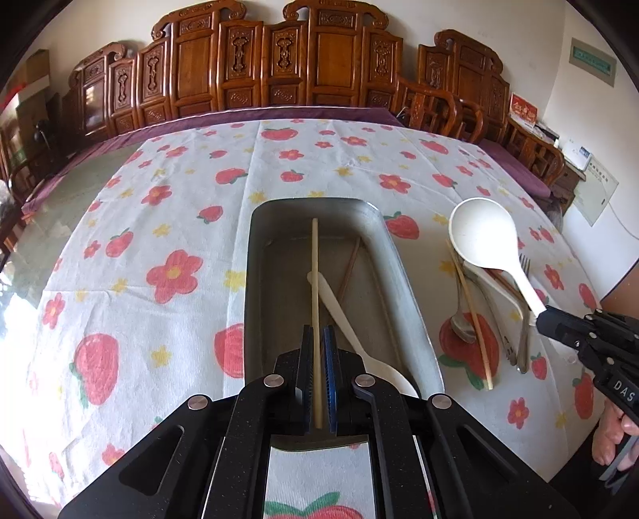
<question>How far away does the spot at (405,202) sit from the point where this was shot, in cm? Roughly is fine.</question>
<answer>34 cm.</answer>
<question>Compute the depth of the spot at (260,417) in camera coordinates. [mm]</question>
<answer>62 mm.</answer>
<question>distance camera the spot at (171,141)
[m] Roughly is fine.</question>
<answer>0.45 m.</answer>
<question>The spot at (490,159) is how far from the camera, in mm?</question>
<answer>547 mm.</answer>
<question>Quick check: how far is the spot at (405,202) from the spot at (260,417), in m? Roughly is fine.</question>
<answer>0.34 m.</answer>
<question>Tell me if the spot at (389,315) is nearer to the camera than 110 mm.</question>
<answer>No.</answer>
